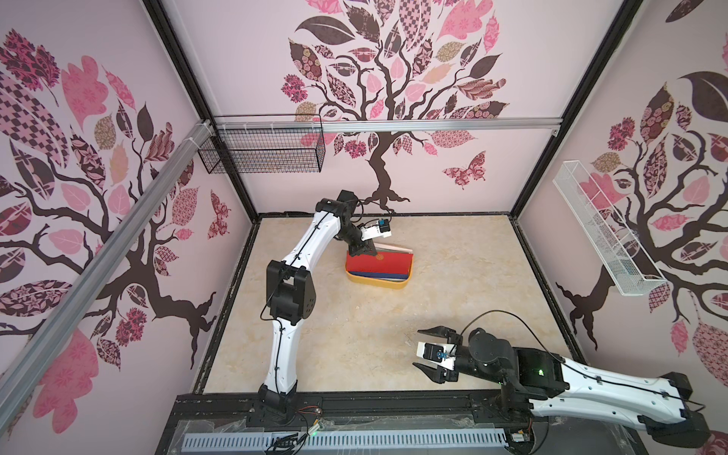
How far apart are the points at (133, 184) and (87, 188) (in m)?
0.11
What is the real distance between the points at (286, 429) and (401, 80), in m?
1.07
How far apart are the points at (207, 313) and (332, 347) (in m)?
0.45
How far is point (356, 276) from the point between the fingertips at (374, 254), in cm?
11.7
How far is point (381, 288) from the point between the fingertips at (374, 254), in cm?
15.3
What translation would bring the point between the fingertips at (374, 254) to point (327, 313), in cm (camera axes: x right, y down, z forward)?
-16.2, 20.4, 3.9
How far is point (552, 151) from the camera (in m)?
1.01
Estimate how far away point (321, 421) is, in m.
0.72
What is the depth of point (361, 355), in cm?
85.4
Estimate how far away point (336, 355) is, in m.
0.85
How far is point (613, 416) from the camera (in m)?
0.54
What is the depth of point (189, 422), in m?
0.74
